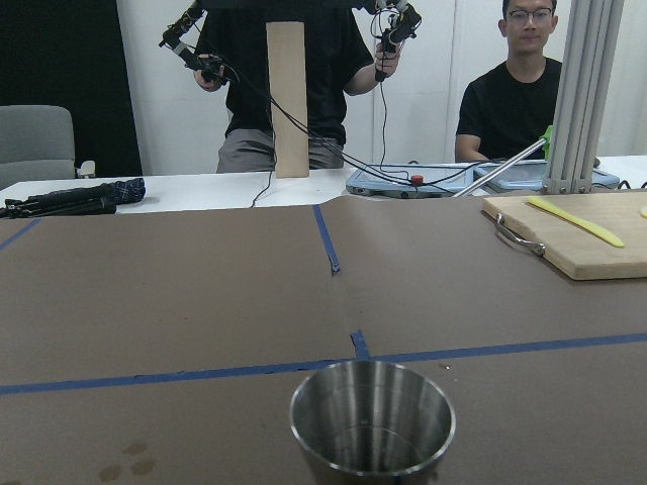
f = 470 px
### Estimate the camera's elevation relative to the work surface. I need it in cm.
21.3 cm.

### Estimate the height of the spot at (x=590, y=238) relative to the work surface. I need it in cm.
2.0 cm.

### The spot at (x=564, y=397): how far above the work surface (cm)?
0.0 cm.

